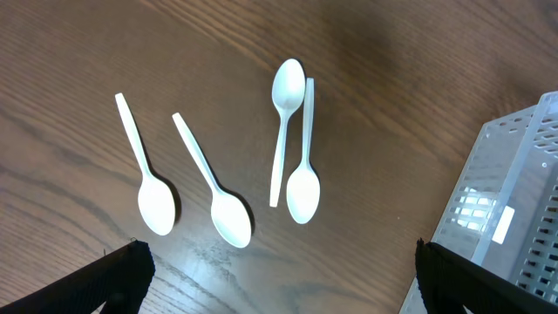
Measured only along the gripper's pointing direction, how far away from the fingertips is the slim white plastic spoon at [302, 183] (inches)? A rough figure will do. 8 inches.
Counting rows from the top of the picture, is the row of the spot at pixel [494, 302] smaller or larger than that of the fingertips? Larger.
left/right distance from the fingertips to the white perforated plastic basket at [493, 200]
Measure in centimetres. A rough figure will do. Right: 20 centimetres.
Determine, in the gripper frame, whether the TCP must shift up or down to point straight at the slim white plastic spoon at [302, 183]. Down.
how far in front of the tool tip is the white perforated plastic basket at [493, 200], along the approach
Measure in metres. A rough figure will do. 0.15 metres.
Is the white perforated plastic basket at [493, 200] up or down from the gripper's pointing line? Down.
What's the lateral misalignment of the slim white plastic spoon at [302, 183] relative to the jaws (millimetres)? Right: 25 millimetres.
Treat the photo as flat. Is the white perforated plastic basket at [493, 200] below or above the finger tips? Above.
